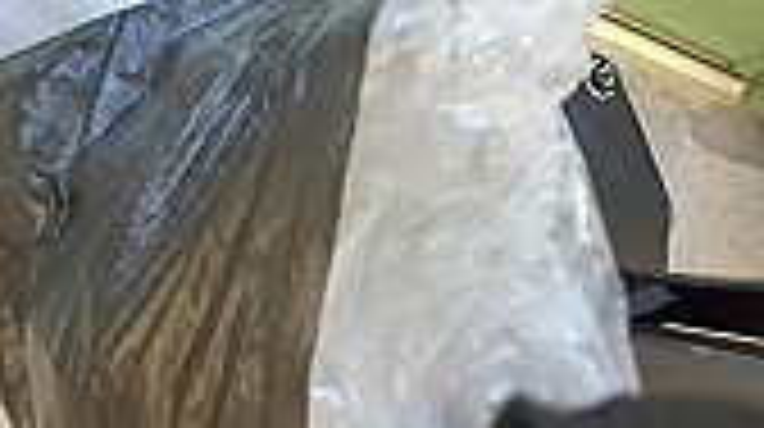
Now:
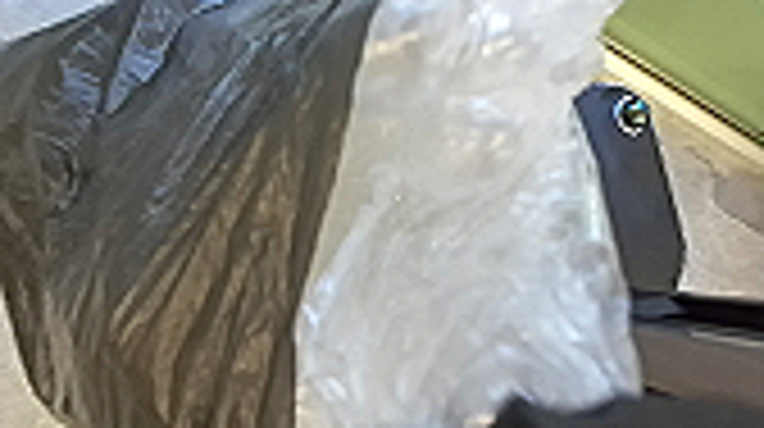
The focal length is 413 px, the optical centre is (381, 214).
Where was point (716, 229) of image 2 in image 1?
[698, 167]
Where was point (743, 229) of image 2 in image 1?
[723, 163]
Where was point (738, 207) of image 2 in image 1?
[717, 140]
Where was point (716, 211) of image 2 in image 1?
[695, 149]
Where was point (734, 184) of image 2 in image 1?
[710, 118]
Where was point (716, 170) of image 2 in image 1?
[691, 108]
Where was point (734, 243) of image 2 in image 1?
[715, 178]
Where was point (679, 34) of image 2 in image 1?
out of view
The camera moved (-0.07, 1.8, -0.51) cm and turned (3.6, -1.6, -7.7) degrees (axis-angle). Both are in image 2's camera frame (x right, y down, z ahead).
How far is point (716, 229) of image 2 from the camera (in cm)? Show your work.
Match in image 1: (698, 167)
Lens distortion: small
Without the rotation = (698, 167) rotated by (-3.6, 1.6, 7.7) degrees = (718, 237)
Disparity in y = 237 - 229 = 8 px, too small to triangulate
Depth ≈ 114.9 cm
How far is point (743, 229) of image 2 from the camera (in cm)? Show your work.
Match in image 1: (723, 163)
Lens distortion: small
Without the rotation = (723, 163) rotated by (-3.6, 1.6, 7.7) degrees = (744, 236)
Disparity in y = 236 - 229 = 7 px, too small to triangulate
Depth ≈ 124.3 cm
